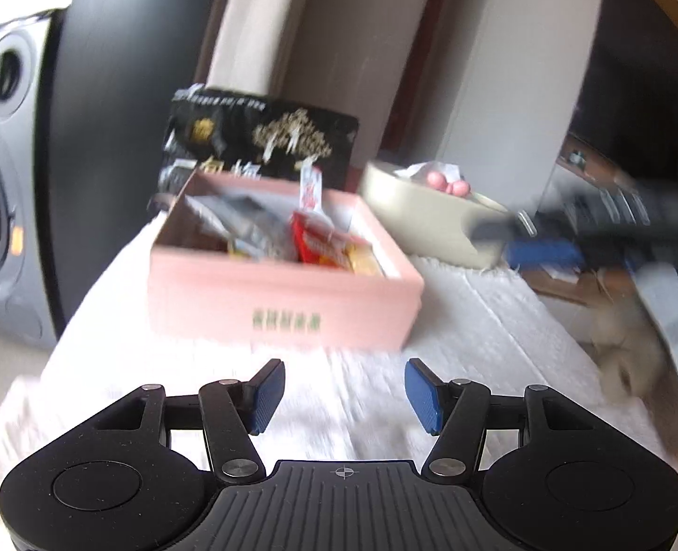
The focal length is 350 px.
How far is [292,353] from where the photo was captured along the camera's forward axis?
0.834 ft

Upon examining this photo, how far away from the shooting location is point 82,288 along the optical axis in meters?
0.67

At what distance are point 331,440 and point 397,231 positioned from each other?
323 mm

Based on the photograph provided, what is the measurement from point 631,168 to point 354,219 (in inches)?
65.40

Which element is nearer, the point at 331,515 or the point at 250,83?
the point at 331,515

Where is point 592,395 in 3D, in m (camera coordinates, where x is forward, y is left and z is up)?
(0.297, -0.277, -0.131)

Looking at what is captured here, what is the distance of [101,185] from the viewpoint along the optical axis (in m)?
0.55

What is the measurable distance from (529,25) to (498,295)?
3.264 feet

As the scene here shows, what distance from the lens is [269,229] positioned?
27.4 cm

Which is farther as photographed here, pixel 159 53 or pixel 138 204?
pixel 138 204

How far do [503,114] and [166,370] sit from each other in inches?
45.16

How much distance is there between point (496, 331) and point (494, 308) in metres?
0.05

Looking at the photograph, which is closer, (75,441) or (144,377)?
(75,441)

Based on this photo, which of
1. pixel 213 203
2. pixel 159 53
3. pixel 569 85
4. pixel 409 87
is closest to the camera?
pixel 213 203

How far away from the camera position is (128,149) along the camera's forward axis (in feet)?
1.70

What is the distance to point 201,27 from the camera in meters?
0.41

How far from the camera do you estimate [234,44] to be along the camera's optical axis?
41.2 centimetres

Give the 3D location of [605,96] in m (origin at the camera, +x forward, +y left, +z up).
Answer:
(1.031, -1.127, 0.769)

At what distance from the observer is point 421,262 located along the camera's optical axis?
464 mm

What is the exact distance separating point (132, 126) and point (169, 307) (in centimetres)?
46.2

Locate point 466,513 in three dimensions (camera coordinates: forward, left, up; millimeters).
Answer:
(47, -21, -40)

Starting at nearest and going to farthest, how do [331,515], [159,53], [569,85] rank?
1. [331,515]
2. [159,53]
3. [569,85]

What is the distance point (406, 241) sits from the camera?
467 mm
